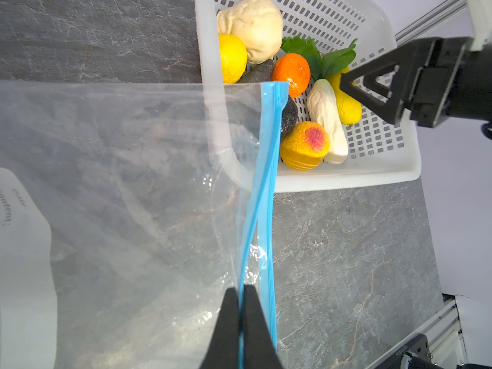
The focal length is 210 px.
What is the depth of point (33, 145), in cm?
17.9
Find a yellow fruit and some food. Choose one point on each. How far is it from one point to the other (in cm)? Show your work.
Yellow fruit: pixel (233, 50), depth ~ 23.5 cm
Food: pixel (321, 103), depth ~ 32.4 cm
Difference across the image ~ 13.9 cm
Depth difference = 32.4 - 23.5 = 8.9 cm
Distance = sqrt(difference across the image**2 + depth difference**2) = sqrt(13.9**2 + 8.9**2) = 16.5 cm
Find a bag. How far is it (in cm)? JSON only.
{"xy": [106, 188], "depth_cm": 20.1}
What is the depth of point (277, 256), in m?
0.288
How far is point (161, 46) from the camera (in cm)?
25.2
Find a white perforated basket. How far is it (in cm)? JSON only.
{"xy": [382, 160], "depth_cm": 34.4}
